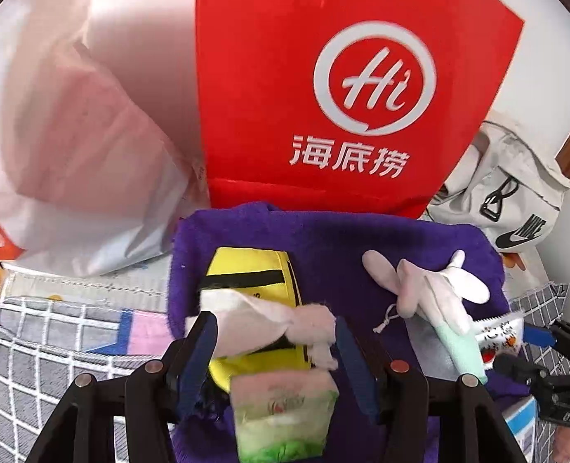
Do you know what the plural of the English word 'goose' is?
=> It's 'geese'
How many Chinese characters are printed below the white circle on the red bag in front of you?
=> Three characters
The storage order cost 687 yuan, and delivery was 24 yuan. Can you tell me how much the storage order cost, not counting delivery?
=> The storage order cost 687 yuan.
what depth is the mint cuff seen at (462, 353) at
[mm] Number only.
=> 157
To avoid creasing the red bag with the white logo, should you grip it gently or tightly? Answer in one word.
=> Gently
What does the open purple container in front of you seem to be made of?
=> Soft fabric, like felt
